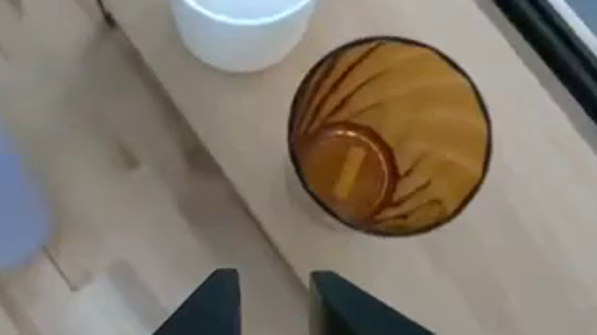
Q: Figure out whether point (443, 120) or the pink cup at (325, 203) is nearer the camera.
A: not in the image
Q: Depth estimate for the amber-brown cup at (390, 136), please. Use inches. A rough figure will do. Number only.
A: 15
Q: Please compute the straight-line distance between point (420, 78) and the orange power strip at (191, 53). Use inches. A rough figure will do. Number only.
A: no orange power strip visible
